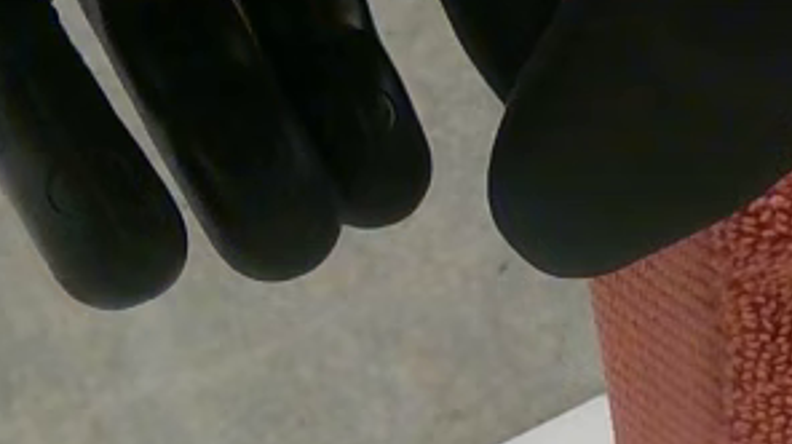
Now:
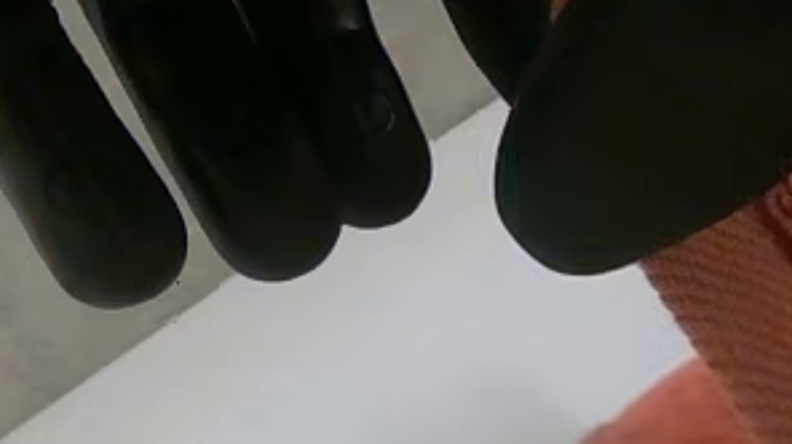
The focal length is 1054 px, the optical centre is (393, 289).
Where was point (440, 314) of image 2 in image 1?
out of view
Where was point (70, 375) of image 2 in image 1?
out of view
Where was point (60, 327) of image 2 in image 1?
out of view
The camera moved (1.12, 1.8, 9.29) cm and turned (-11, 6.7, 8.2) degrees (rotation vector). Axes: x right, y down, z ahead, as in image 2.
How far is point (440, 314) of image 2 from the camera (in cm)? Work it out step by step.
In image 1: out of view, so can't triangulate
Depth ~ 37.2 cm
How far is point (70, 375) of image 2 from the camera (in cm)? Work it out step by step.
In image 1: out of view, so can't triangulate
Depth ~ 57.5 cm
